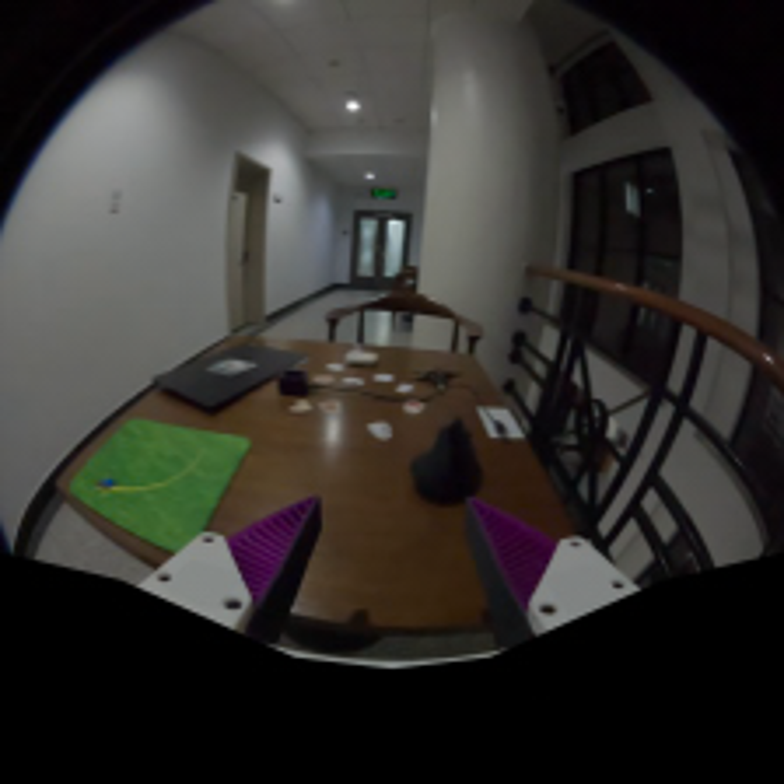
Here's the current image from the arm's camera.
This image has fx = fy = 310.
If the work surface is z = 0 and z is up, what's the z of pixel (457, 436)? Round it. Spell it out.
Seven centimetres
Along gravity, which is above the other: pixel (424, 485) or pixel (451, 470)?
Pixel (451, 470)
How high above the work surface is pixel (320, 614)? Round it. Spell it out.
Zero centimetres
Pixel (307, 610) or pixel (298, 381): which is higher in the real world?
Pixel (298, 381)
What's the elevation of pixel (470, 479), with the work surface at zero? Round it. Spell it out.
Three centimetres
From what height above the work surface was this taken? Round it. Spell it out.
Twenty-five centimetres
